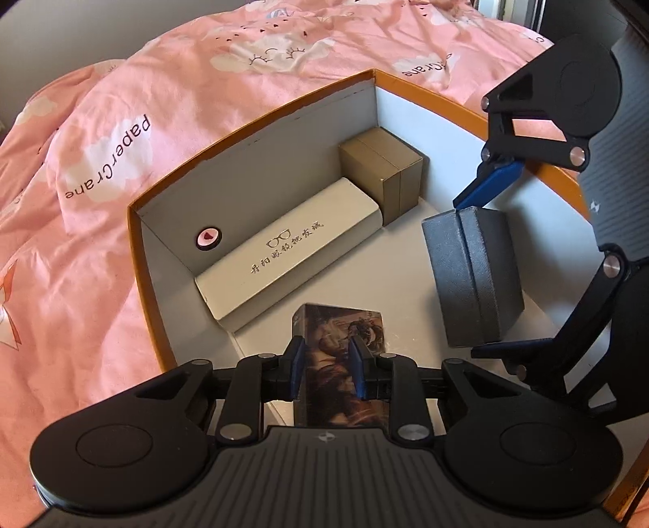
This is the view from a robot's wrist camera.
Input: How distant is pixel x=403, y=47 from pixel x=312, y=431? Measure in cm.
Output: ~63.0cm
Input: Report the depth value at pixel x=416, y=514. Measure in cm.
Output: ~3.8cm
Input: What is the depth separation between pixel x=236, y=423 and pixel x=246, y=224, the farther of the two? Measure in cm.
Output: ~18.6cm
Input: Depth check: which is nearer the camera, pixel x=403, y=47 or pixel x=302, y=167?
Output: pixel x=302, y=167
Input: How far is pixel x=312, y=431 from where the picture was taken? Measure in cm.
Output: ~6.1cm
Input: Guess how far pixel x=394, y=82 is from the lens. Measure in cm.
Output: ~20.2cm
